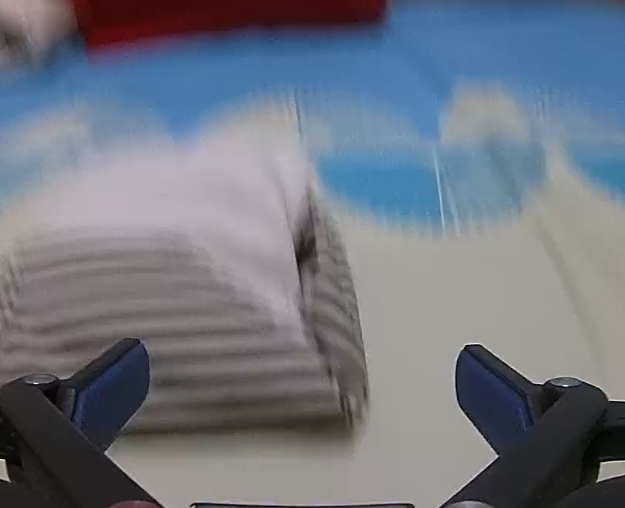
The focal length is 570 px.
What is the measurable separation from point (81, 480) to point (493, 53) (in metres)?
0.944

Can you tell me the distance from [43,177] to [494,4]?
98.6 cm

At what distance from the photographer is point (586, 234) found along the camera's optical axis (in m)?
0.485

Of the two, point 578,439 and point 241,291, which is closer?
point 578,439

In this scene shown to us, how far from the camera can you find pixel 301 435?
34.2 centimetres

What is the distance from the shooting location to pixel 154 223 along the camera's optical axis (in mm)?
411

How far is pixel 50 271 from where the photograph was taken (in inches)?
14.59

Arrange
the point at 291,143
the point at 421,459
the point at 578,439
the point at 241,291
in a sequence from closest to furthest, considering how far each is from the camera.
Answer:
the point at 578,439, the point at 421,459, the point at 241,291, the point at 291,143

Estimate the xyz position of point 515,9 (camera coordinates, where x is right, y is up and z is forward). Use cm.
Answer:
(43.7, 51.4, 108.2)

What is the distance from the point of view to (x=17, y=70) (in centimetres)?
92.7

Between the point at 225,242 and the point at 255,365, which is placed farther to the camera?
the point at 225,242

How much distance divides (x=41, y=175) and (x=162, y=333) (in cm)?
39.7

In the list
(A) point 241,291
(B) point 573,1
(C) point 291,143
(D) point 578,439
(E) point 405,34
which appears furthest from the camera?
(B) point 573,1

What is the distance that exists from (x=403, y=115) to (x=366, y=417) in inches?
17.92

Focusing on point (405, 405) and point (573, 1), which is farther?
point (573, 1)

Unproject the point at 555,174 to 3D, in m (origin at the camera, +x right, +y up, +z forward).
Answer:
(0.262, 0.083, 0.571)

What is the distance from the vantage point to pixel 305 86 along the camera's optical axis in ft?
2.601

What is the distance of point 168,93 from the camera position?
0.798 m

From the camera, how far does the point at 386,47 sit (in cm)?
90.7

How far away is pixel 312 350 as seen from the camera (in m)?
0.346

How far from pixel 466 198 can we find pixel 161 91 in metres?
0.503

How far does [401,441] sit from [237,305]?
0.437 ft

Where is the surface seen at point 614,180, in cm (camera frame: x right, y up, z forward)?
(32.7, 7.4, 55.2)
